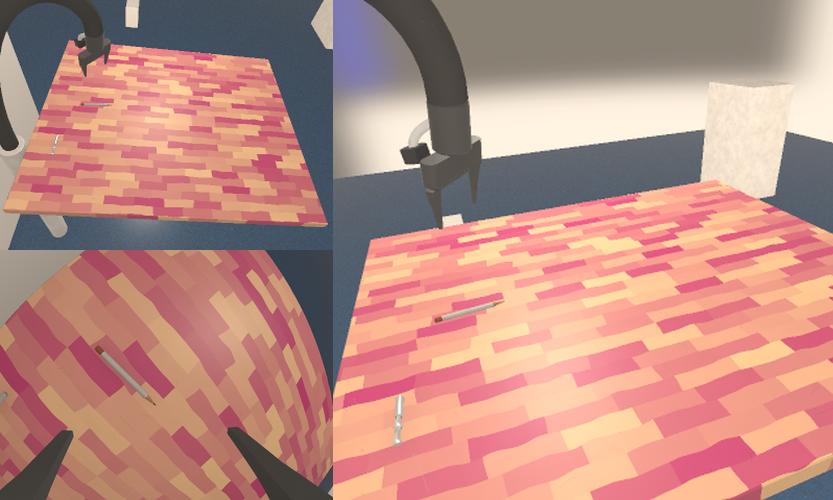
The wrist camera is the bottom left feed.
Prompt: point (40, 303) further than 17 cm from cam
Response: Yep.

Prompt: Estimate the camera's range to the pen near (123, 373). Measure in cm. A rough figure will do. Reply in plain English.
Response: The depth is 27 cm.

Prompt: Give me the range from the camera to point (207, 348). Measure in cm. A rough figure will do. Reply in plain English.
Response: About 31 cm.

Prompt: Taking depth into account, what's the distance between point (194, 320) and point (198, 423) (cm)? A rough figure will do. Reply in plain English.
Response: About 17 cm apart.

